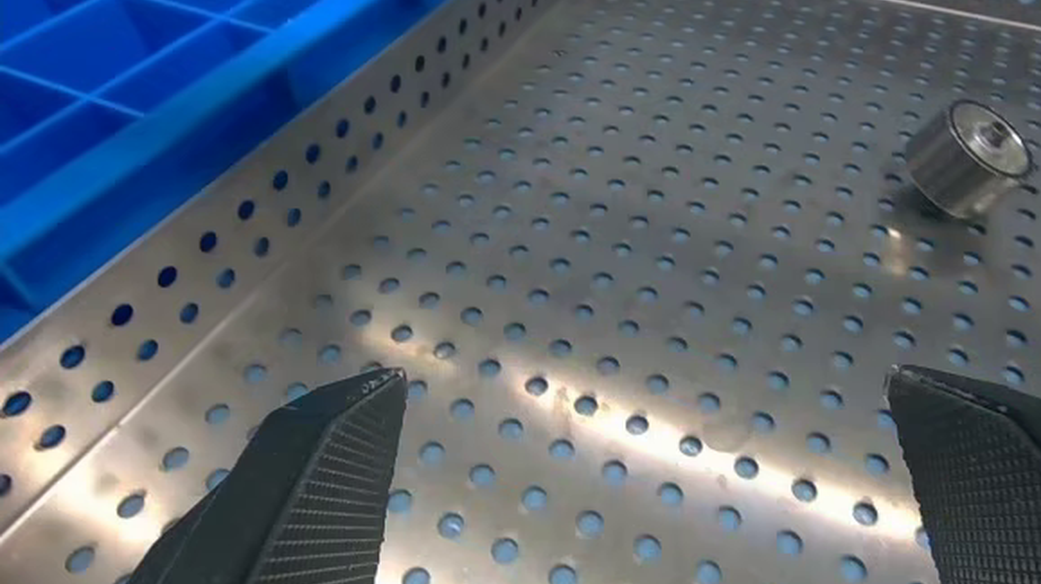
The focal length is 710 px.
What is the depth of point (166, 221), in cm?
20.6
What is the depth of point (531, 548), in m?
0.19
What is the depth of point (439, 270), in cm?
25.9
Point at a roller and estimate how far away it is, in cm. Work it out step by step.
Location: (966, 159)
Opposite edges: (924, 196), (1007, 122)
Apparent size = √((1007 − 924)² + (196 − 122)²) = 111 px
Real size ≈ 4.2 cm
Depth = focal length × real size / apparent size = 710 × 4.2 / 111 = 26.9 cm
